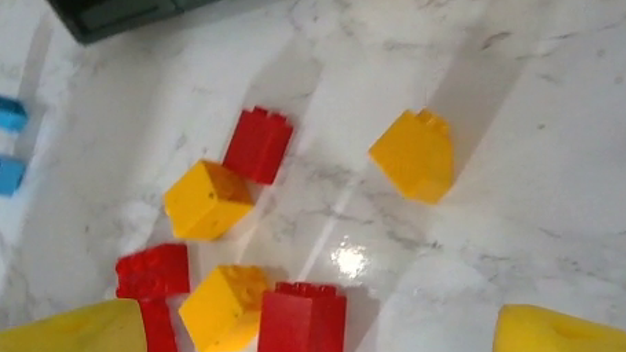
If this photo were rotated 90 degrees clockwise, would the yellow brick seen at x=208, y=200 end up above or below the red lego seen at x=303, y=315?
above
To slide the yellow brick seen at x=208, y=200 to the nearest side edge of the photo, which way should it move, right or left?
left
